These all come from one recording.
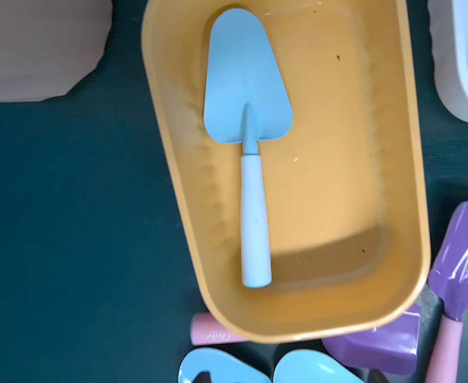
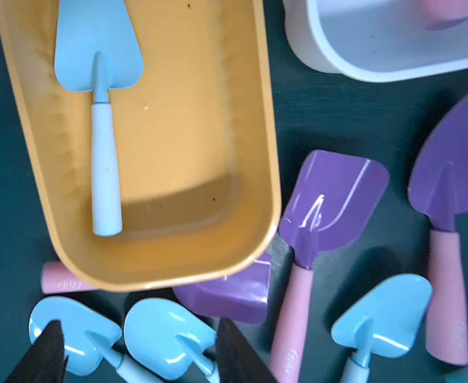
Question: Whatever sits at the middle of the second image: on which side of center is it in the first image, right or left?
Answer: Right

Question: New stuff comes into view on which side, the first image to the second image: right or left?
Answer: Right

